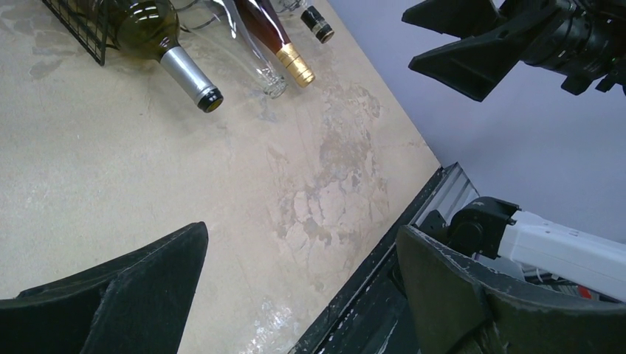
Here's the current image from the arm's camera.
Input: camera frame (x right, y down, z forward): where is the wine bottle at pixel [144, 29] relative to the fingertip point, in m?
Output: [-0.165, -0.174, 0.167]
